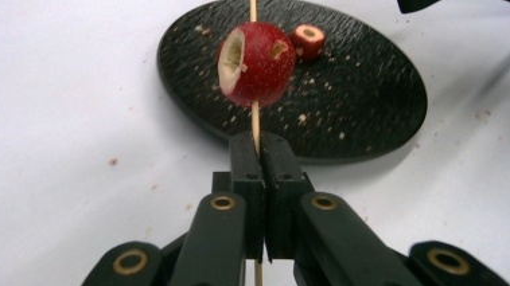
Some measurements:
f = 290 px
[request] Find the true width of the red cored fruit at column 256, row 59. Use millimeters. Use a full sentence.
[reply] To grasp the red cored fruit at column 256, row 59, the gripper must open about 24 mm.
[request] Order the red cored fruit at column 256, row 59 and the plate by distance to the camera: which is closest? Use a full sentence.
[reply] For the red cored fruit at column 256, row 59 versus the plate, closer to the camera is the red cored fruit.
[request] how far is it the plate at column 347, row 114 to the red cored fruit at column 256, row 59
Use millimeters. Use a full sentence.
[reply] The plate at column 347, row 114 and the red cored fruit at column 256, row 59 sit about 150 mm from each other.
